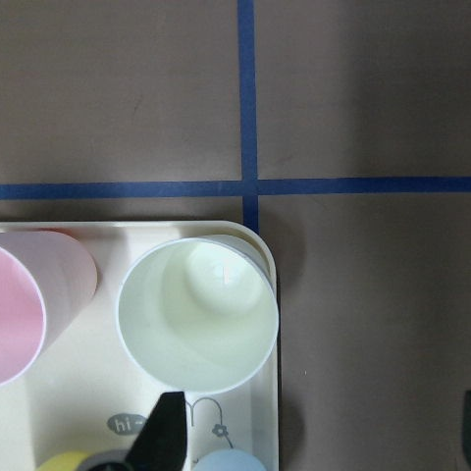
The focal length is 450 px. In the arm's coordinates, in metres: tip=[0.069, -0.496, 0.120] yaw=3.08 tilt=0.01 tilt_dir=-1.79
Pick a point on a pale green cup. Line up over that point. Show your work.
Pale green cup: pixel (194, 316)
Going straight down, the gripper lands at: (314, 301)
Gap right in the image ≈ -0.077 m
Gap up in the image ≈ -0.007 m
Image right, in the arm's axes = (cos(yaw), sin(yaw)) = (cos(3.08), sin(3.08)) = (-0.998, 0.062)
Image up, in the arm's axes = (-sin(yaw), cos(yaw)) = (-0.062, -0.998)
Move = gap right × image right + gap up × image up = -0.077 × (-0.998, 0.062) + (-0.007) × (-0.062, -0.998) = (0.077, 0.002) m
Target = tip + move = (0.069, -0.496) + (0.077, 0.002) = (0.146, -0.494) m
Distance to move = √(0.077² + 0.002²) = 0.077 m
Lined up already (within 0.02 m)? 0.077 ≥ 0.02, so no
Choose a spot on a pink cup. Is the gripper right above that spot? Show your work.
Pink cup: pixel (13, 304)
Going straight down, the gripper lands at: (314, 301)
Gap right in the image ≈ -0.185 m
Gap up in the image ≈ 0.008 m
Image right, in the arm's axes = (cos(yaw), sin(yaw)) = (cos(3.08), sin(3.08)) = (-0.998, 0.062)
Image up, in the arm's axes = (-sin(yaw), cos(yaw)) = (-0.062, -0.998)
Move = gap right × image right + gap up × image up = -0.185 × (-0.998, 0.062) + 0.008 × (-0.062, -0.998) = (0.184, -0.019) m
Target = tip + move = (0.069, -0.496) + (0.184, -0.019) = (0.253, -0.515) m
Distance to move = √(0.184² + (-0.019)²) = 0.185 m
Lined up (within 0.02 m)? 0.185 ≥ 0.02, so no
